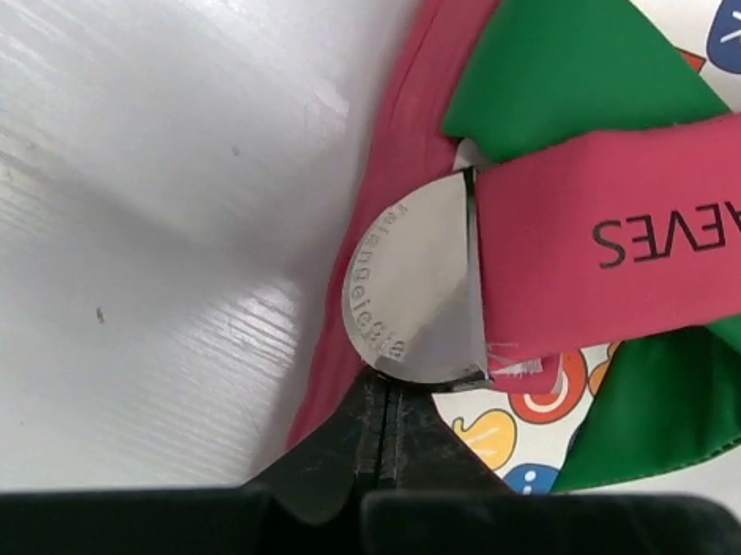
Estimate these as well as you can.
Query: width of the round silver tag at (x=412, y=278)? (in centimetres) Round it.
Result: 3 cm
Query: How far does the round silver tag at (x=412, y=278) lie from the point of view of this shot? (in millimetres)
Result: 131 mm
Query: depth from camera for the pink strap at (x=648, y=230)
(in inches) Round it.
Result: 5 in
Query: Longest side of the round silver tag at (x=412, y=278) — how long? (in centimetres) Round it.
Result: 4 cm
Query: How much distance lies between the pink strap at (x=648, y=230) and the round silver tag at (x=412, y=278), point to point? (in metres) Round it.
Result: 0.05 m
